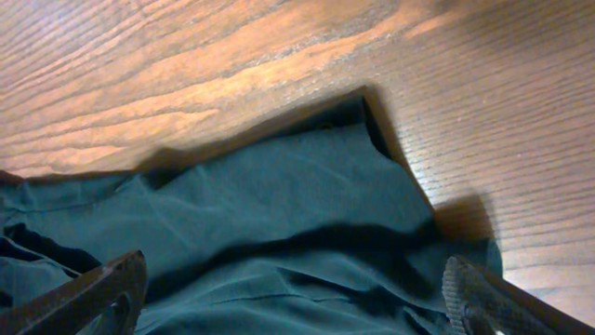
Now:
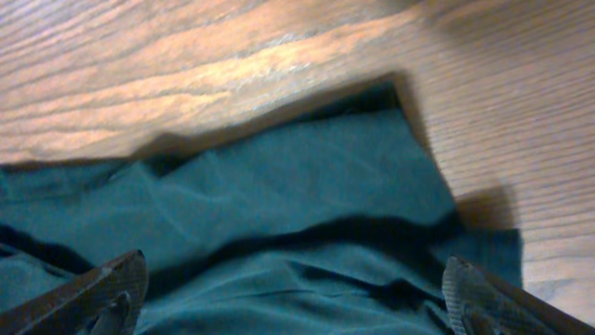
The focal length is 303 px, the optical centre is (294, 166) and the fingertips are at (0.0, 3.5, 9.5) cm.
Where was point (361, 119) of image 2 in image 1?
[329, 133]
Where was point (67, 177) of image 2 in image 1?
[81, 188]
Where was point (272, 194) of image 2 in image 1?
[258, 204]
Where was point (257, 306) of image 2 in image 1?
[251, 309]
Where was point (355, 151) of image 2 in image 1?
[327, 163]
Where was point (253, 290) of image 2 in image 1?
[247, 294]
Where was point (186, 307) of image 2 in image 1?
[188, 309]
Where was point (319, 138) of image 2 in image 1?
[293, 152]
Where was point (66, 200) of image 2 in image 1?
[80, 210]
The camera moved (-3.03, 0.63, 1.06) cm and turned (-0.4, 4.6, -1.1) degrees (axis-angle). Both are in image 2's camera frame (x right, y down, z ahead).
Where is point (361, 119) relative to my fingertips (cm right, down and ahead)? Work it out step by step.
In image 1: (329, 133)
Lens distortion: small
Corrected for the turn = (329, 133) rotated by (0.4, -4.6, 1.1) degrees = (305, 132)
Disparity in x = 305 - 361 = -56 px
Pixels from centre = 305 - 294 = 11 px
Depth = (focal length * move right - pixels from centre * move ahead) / disparity = (303 * (-3.03) - 11 * 1.06) / (-56) = (-918.09 - 11.66) / (-56) = -929.75 / (-56) = 16.6 cm
Right of the camera = (x - centre x) * depth / focal length = (361 - 294) * 16.6 / 303 = 3.7 cm
Down from the camera = (y - centre y) * depth / focal length = (119 - 166) * 16.6 / 303 = -2.6 cm
Offset = (right, down, depth) - fingertips = (3.7, -2.6, 16.6) - (0.0, 3.5, 9.5) = (3.7, -6.1, 7.1) cm
Between the fingers? no
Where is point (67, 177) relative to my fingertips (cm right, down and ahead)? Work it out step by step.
In image 1: (81, 188)
Lens distortion: small
Corrected for the turn = (81, 188) rotated by (0.4, -4.6, 1.1) degrees = (42, 183)
Disparity in x = 42 - 67 = -25 px
Pixels from centre = 42 - 294 = -252 px
Depth = (focal length * move right - pixels from centre * move ahead) / disparity = (303 * (-3.03) - (-252) * 1.06) / (-25) = (-918.09 - (-267.12)) / (-25) = -650.97 / (-25) = 26.0 cm
Right of the camera ≈ -19.8 cm
Down from the camera ≈ 1.0 cm
Offset = (right, down, depth) - fingertips = (-19.8, 1.0, 26.0) - (0.0, 3.5, 9.5) = (-19.8, -2.5, 16.5) cm
Between the fingers? no
